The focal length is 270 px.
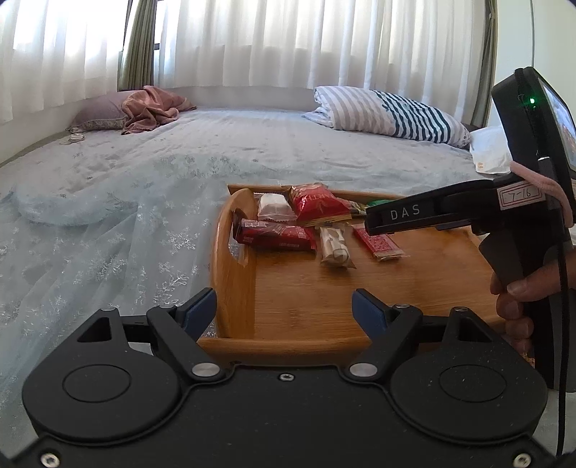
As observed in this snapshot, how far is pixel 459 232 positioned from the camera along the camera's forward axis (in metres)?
0.331

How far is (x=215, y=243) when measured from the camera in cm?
20.8

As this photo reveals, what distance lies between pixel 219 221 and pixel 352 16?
165.3cm

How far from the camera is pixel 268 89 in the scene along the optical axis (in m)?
1.450

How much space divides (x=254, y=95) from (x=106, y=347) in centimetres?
163.7

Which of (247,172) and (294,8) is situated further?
(294,8)

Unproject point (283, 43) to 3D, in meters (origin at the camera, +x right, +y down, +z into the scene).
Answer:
(-0.020, -1.081, 1.306)

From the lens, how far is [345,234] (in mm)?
297

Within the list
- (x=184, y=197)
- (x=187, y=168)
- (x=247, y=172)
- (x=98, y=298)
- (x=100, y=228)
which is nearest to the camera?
(x=98, y=298)

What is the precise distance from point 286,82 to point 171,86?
0.703 m

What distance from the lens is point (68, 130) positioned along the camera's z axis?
2.721 feet

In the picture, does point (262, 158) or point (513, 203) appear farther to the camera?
point (262, 158)

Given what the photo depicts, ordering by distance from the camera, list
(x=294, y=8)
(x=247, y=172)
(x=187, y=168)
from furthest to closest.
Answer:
1. (x=294, y=8)
2. (x=247, y=172)
3. (x=187, y=168)

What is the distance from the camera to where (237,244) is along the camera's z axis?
9.52 inches

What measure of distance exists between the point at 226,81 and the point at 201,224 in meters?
1.431

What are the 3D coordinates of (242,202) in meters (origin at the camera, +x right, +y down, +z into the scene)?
(-0.050, -0.030, 0.298)

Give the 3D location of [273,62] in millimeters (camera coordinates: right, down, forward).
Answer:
(-78, -975, 1366)

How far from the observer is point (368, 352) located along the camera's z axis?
67mm

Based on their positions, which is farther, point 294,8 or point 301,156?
point 294,8

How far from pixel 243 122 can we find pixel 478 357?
105.6cm

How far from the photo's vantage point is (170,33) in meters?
1.181

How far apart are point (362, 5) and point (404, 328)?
1809 millimetres

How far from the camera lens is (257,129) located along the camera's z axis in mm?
862
